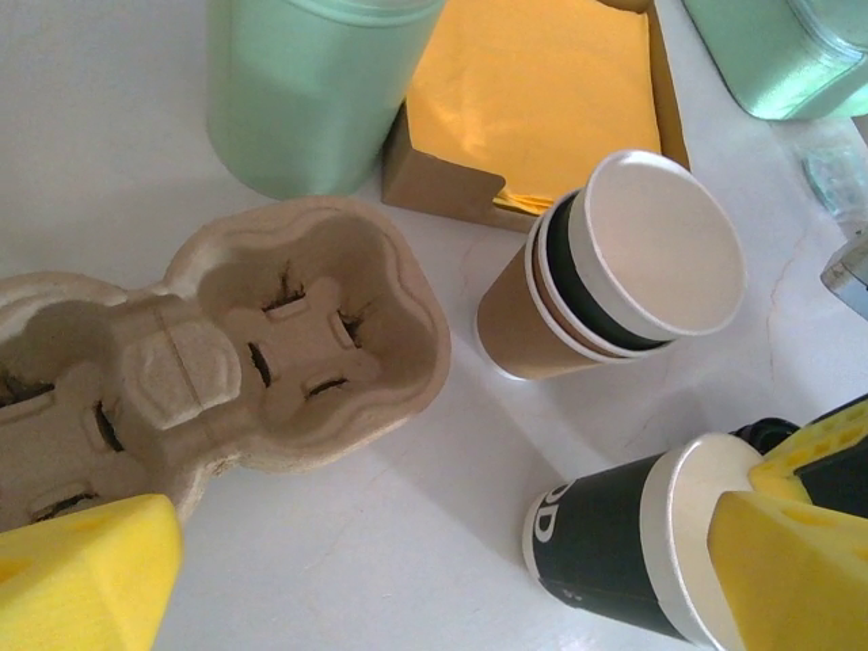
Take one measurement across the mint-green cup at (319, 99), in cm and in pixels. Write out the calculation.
True size ~ 10.2 cm
Edge pixels: (208, 99), (402, 99)
Size in pixels = 402 - 208 = 194 px
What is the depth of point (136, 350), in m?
0.186
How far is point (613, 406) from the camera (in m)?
0.352
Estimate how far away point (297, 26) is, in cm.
20.4
